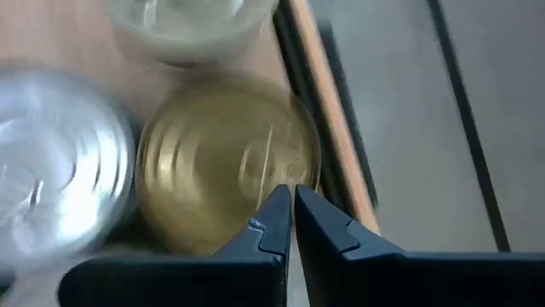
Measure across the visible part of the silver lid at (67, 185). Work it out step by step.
True size: about 8.3 cm
Endpoints: (67, 76), (67, 257)
Apparent size = 257 - 76 = 181 px
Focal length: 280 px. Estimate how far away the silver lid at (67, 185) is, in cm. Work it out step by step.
Distance = focal length * true size / apparent size = 280 * 8.3 / 181 = 12.8 cm
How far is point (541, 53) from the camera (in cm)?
127.5
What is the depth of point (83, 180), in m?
0.125
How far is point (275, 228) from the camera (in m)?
0.070
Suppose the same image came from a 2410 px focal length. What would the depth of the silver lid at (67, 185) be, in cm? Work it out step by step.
Distance = focal length * true size / apparent size = 2410 * 8.3 / 181 = 110.5 cm
